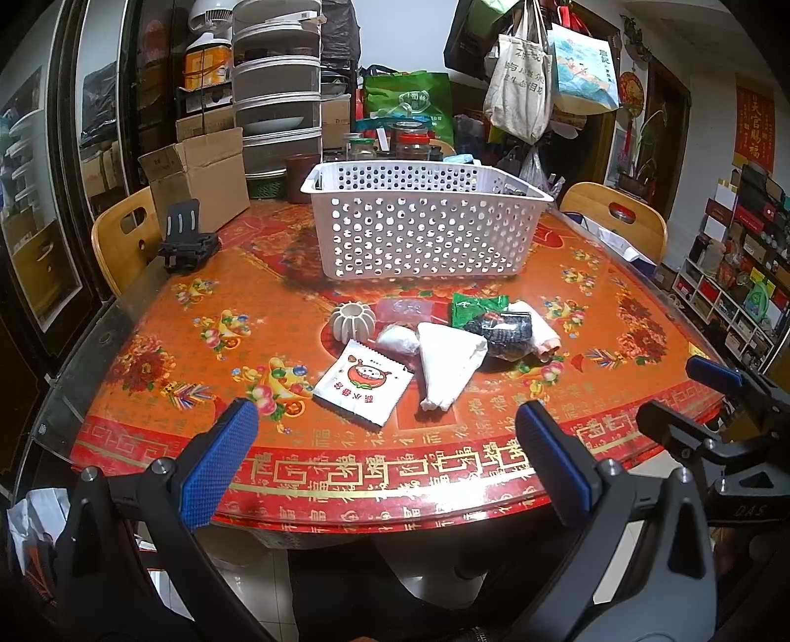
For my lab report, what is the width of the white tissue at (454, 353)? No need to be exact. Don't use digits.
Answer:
five centimetres
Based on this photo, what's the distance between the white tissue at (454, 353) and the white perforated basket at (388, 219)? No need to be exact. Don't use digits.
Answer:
sixteen centimetres
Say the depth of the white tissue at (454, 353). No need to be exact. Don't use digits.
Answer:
twenty-four centimetres
